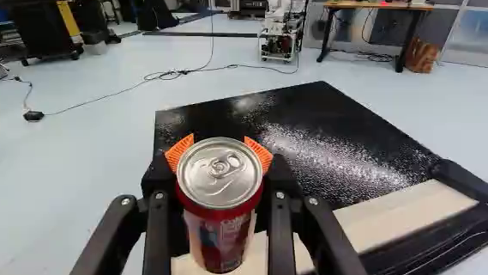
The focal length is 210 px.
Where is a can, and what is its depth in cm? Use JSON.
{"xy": [227, 214], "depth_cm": 11.9}
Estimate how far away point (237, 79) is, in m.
2.53
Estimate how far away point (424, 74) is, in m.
2.38
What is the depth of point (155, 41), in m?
4.27
